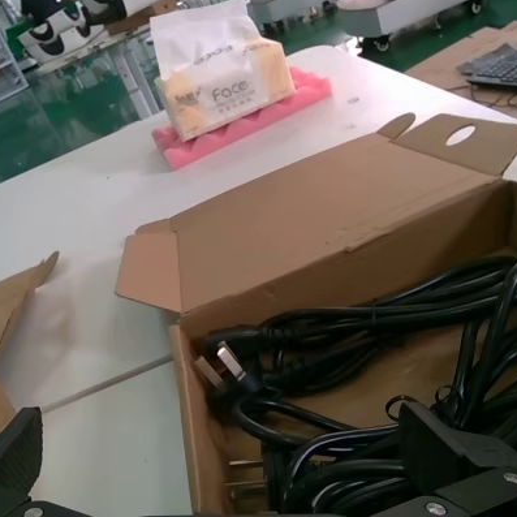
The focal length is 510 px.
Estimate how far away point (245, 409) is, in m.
0.29
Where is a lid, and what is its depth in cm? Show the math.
Location: (323, 205)
Edges: (117, 293), (514, 124)
Apparent span = √((514 − 117)² + (293 − 124)²) = 431 px
Real span ≈ 31.6 cm
Distance from the camera = focal length × real span / apparent span = 510 × 31.6 / 431 = 37.4 cm
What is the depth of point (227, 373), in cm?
30.2
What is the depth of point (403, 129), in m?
0.49
